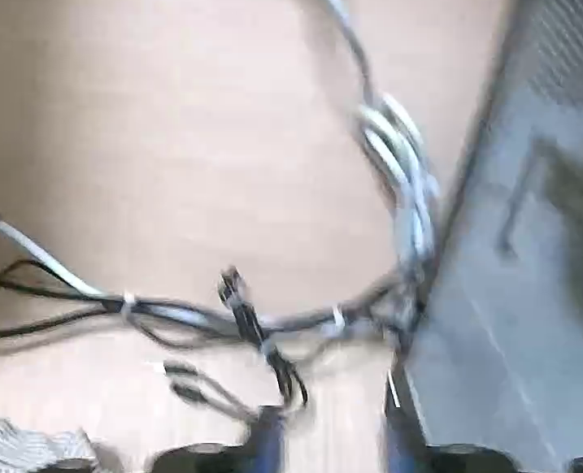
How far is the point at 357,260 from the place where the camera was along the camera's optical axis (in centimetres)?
44.8

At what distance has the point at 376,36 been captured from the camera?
38.0cm

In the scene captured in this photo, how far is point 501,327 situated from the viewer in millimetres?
280

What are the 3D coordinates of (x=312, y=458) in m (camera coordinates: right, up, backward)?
(0.012, -0.132, -0.346)

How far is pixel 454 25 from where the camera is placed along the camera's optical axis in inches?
14.71

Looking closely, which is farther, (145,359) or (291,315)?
(291,315)

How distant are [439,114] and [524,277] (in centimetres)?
16.1

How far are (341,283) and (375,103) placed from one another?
13.9 cm

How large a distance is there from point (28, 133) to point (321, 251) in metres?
0.230

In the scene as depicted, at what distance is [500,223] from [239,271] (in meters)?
0.210

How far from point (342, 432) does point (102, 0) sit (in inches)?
12.58

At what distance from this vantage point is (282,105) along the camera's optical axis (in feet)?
1.313

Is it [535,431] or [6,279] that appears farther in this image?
[6,279]

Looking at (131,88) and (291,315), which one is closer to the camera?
(131,88)

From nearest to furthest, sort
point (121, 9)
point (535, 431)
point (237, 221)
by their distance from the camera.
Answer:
point (535, 431)
point (121, 9)
point (237, 221)

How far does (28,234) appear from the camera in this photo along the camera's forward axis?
1.407ft

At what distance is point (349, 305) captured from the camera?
1.396 ft

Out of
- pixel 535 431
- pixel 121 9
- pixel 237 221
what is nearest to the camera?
pixel 535 431

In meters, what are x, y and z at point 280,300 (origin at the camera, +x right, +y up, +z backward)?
(-0.009, -0.048, -0.458)

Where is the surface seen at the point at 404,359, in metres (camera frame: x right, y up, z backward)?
(0.074, -0.081, -0.389)

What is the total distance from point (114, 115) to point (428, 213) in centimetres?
22.4

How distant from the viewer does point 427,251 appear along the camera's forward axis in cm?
41.5

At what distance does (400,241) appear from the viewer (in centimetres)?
42.9
